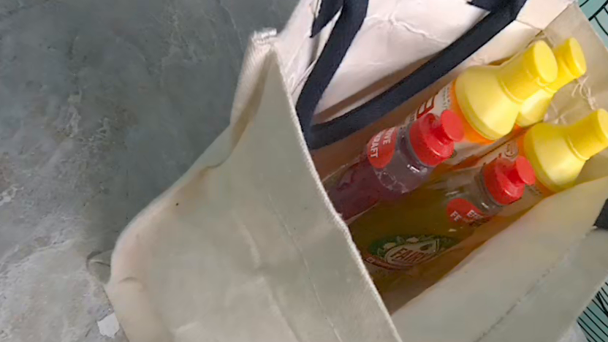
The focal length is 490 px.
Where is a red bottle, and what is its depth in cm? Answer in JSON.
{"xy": [409, 147], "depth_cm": 31.9}
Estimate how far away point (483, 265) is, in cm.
29.8
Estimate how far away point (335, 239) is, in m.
0.181
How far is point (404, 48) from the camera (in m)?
0.337
